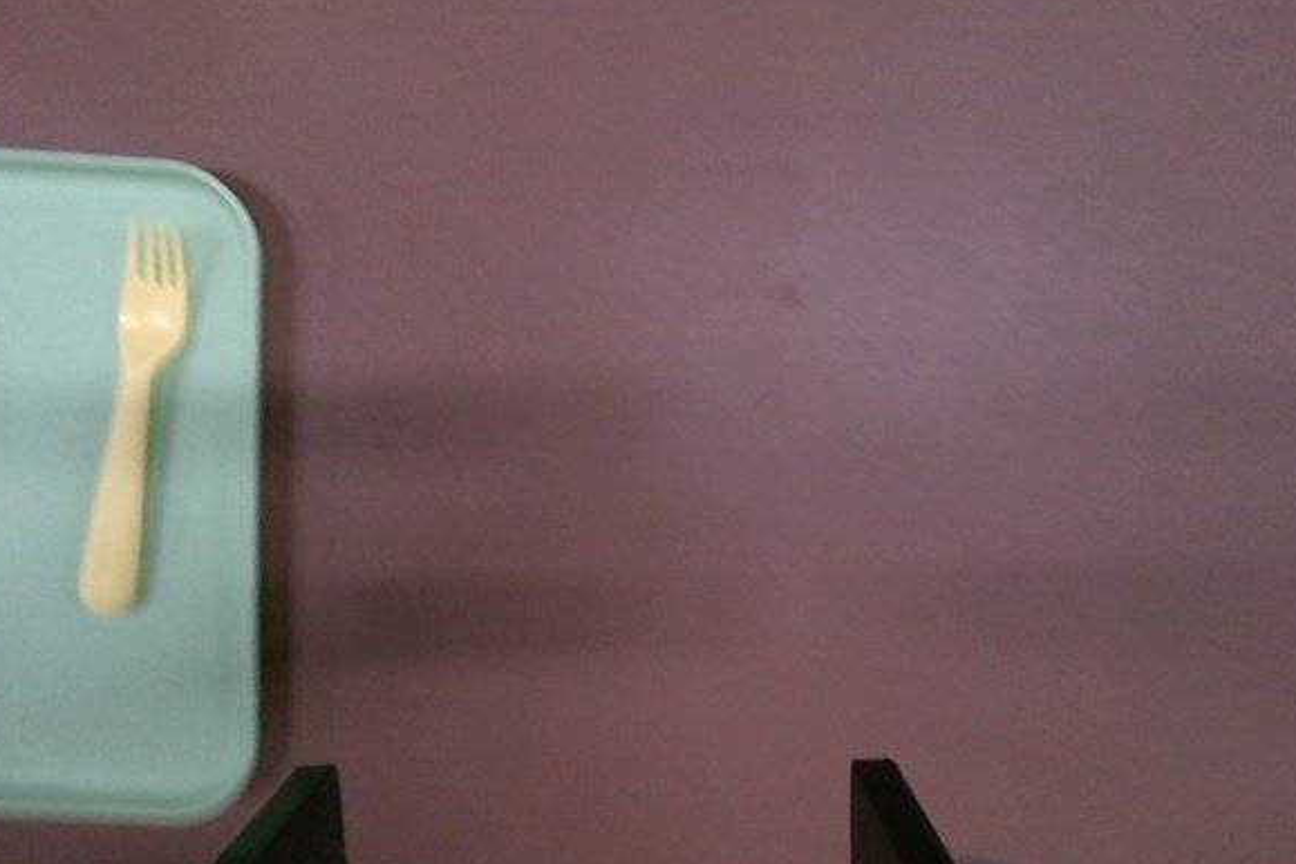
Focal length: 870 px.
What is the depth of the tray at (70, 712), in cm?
36.3
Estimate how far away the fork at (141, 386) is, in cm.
35.8
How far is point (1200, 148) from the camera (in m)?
0.342
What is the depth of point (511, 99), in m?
0.338
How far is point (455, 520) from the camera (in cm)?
35.7
